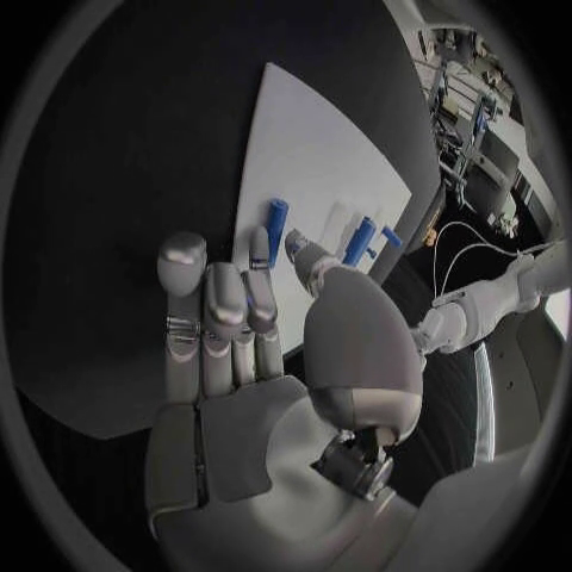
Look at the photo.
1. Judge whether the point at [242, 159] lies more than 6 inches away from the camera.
no
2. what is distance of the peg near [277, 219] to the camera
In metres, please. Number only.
0.118
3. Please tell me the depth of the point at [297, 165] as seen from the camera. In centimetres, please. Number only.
11.2
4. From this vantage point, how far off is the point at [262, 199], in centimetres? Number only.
11.6
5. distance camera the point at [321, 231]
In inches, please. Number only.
6.9
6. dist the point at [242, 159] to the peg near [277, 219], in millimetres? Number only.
44
